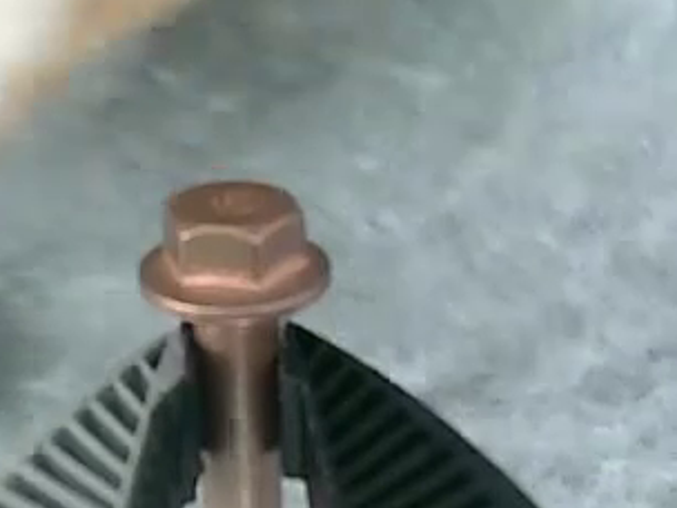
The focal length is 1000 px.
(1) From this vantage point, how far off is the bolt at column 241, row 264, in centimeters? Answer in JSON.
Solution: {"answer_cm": 10.9}
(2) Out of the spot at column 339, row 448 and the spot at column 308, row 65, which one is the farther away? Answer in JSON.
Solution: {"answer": "spot at column 308, row 65"}
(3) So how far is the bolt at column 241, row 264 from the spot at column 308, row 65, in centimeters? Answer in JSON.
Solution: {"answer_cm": 4.8}
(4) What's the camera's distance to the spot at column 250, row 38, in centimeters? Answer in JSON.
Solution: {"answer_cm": 14.6}
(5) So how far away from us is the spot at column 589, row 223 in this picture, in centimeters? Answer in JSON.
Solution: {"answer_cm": 15.7}
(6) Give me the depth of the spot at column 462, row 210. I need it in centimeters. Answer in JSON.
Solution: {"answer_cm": 15.6}
